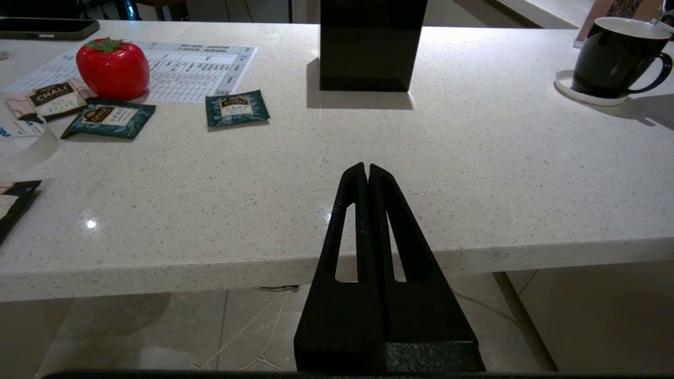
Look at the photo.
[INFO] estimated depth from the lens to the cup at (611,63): 46 centimeters
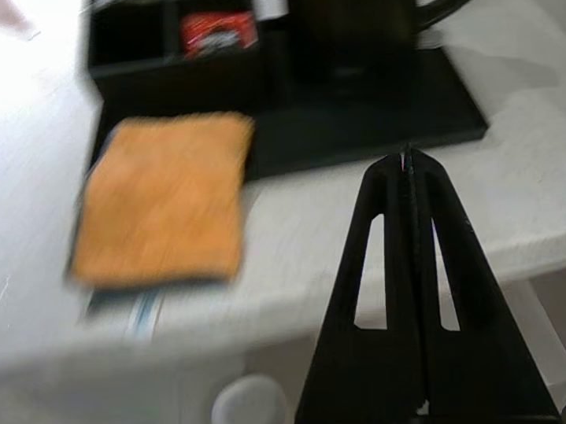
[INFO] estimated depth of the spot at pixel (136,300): 37 centimeters
